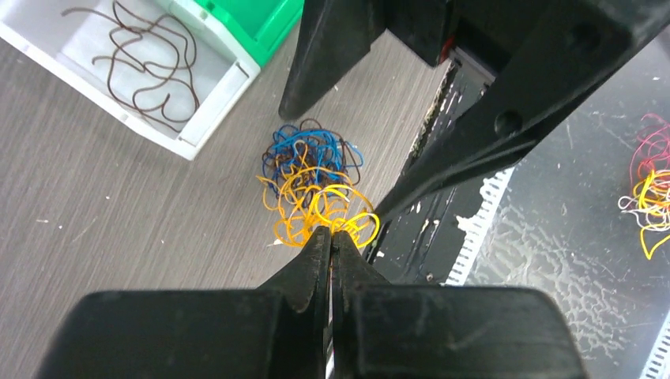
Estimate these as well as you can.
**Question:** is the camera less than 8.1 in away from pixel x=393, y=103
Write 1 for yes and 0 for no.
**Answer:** 0

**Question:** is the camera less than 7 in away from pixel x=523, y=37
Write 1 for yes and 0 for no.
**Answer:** 1

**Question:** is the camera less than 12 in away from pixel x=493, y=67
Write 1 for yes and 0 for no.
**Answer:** 1

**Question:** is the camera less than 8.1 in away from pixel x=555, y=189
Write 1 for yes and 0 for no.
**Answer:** 0

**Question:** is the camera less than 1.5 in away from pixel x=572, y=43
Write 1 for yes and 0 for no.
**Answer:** 0

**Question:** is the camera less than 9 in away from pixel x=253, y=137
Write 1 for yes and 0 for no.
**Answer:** 0

